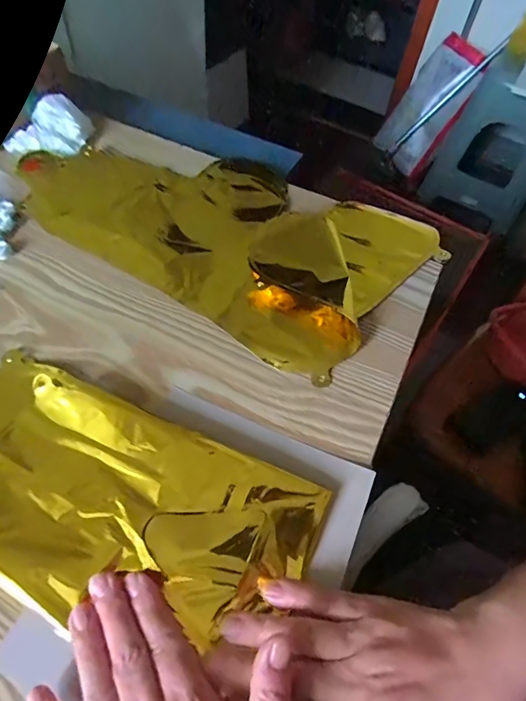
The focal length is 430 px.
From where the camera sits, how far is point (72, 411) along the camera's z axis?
311 millimetres

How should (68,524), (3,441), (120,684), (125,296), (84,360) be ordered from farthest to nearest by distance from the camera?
(125,296)
(84,360)
(3,441)
(68,524)
(120,684)

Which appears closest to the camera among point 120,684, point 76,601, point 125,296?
point 120,684

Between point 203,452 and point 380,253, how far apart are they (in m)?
0.272

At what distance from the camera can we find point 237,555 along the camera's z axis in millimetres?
267

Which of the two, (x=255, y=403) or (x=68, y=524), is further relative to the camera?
(x=255, y=403)

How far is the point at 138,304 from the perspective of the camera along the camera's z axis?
38.3cm

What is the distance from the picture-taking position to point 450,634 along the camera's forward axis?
0.747 feet

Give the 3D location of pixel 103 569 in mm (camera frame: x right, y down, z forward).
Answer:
(-96, 131, 259)

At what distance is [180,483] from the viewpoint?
28.5 centimetres

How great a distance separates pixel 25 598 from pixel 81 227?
32.5 centimetres

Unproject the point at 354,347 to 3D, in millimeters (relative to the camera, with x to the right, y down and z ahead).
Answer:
(77, -3, 365)

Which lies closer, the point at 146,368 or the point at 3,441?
the point at 3,441

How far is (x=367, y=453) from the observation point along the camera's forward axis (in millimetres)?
314

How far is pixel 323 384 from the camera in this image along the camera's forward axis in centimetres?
34.7

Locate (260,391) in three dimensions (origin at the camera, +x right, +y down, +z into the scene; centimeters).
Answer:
(-0.2, 3.2, 34.1)

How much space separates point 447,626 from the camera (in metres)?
0.231

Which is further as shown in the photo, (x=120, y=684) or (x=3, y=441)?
(x=3, y=441)

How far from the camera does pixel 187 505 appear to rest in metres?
0.279

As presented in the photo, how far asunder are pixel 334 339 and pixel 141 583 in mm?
226

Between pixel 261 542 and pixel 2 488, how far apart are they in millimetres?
173

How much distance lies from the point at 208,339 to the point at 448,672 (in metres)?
0.265

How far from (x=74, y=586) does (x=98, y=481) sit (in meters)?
0.062
